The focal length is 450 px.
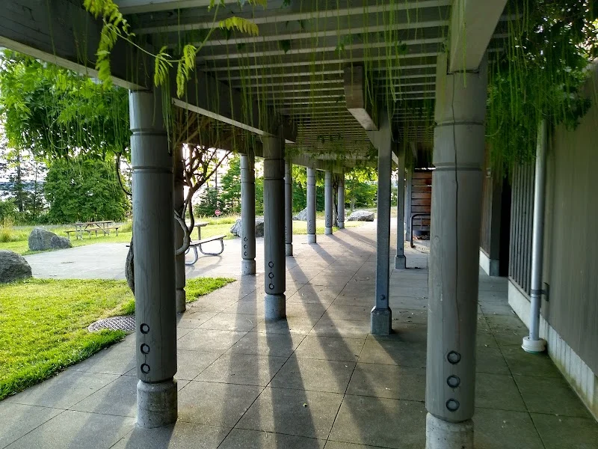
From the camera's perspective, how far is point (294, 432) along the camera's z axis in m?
3.46

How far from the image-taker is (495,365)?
4766 millimetres

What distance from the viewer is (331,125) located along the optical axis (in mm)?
7371

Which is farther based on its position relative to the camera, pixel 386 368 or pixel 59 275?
pixel 59 275

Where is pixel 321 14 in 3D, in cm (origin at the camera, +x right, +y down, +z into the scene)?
(14, -133, 286)

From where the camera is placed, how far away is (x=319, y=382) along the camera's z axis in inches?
172

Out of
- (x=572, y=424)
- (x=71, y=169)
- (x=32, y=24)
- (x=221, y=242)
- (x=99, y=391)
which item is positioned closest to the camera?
(x=32, y=24)

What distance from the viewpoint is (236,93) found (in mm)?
4961

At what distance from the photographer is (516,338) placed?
5.64m

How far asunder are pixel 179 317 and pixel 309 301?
2190 millimetres

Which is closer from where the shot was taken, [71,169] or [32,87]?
[32,87]

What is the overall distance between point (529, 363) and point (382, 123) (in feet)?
10.8

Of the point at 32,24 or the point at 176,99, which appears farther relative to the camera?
the point at 176,99

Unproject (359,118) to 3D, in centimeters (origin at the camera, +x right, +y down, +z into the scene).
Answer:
(65, -115, 491)

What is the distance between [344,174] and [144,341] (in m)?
17.7

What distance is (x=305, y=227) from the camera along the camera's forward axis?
24641 millimetres

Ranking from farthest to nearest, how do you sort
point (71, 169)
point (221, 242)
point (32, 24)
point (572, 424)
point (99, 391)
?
point (221, 242)
point (71, 169)
point (99, 391)
point (572, 424)
point (32, 24)

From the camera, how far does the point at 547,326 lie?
16.7ft

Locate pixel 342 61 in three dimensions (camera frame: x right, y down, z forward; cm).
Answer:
(37, -139, 387)

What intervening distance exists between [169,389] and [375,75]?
3.30m

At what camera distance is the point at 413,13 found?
2.91 meters

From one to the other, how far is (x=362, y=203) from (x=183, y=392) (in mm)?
42789

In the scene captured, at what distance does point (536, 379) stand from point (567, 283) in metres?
0.97
